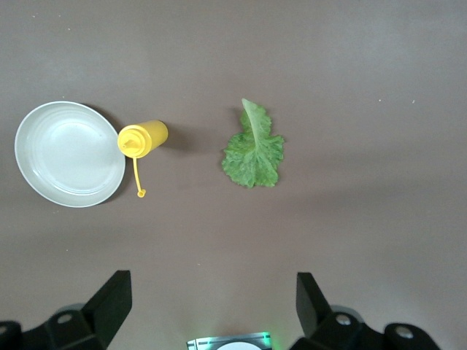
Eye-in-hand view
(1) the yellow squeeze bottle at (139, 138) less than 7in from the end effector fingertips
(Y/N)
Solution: N
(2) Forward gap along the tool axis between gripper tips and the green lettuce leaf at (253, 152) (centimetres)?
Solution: 36.8
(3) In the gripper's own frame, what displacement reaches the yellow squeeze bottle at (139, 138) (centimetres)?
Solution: left by 11.8, up by 8.4, forward by 23.2
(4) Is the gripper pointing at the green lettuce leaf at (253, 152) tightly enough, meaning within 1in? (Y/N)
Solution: N
